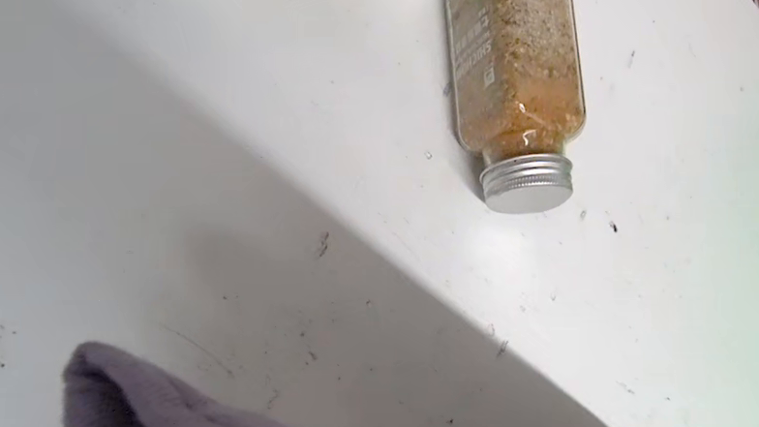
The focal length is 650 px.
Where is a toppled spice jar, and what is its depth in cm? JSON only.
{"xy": [520, 107], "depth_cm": 28.5}
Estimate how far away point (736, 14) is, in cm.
48.9
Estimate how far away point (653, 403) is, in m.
0.36
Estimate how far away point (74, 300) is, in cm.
22.0
